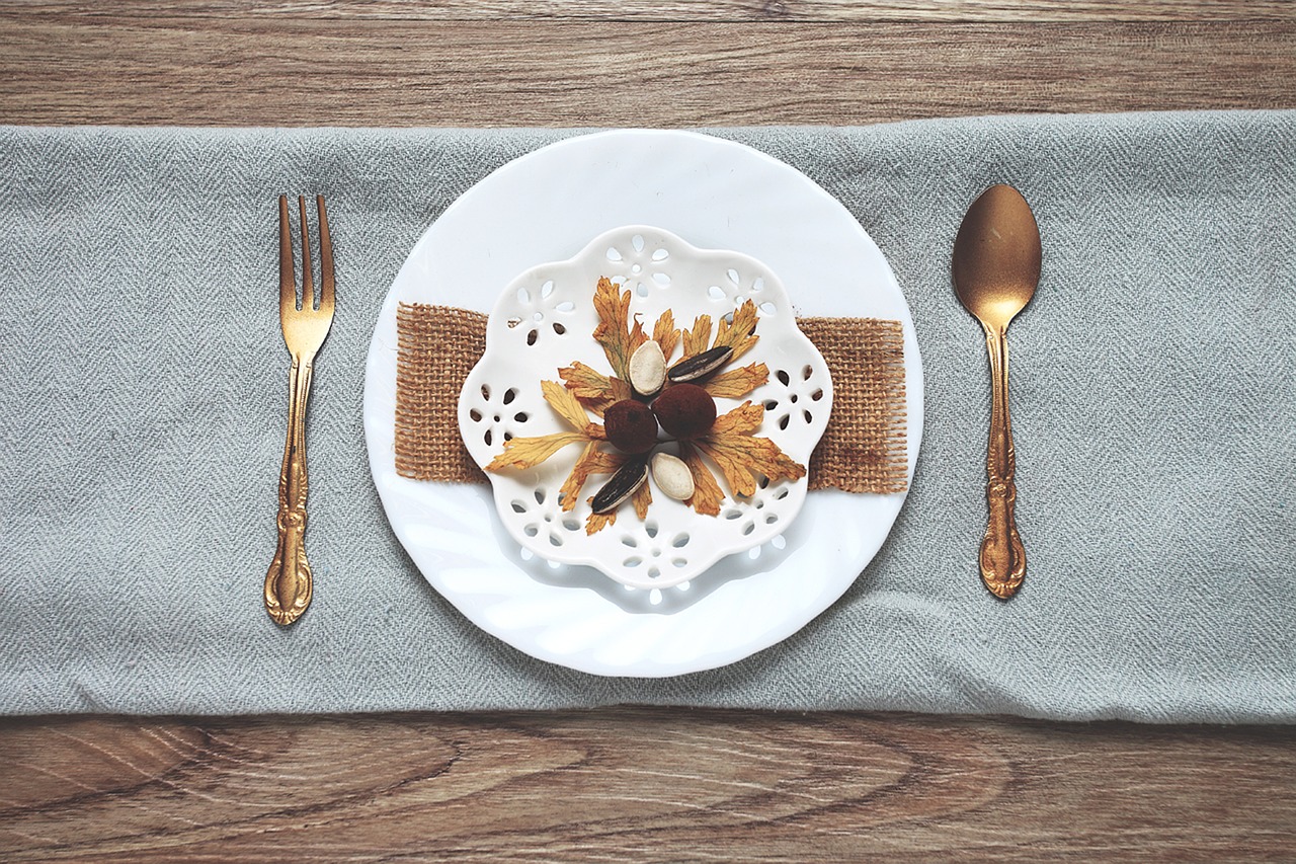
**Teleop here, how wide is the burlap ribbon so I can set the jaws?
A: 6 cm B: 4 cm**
A

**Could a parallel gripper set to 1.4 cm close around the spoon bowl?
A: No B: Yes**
A

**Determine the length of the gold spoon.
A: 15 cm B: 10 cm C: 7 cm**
A

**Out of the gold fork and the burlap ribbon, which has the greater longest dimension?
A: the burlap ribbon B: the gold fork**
A

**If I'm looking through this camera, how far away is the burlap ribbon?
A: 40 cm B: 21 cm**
A

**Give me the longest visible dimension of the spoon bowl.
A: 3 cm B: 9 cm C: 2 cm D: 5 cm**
D

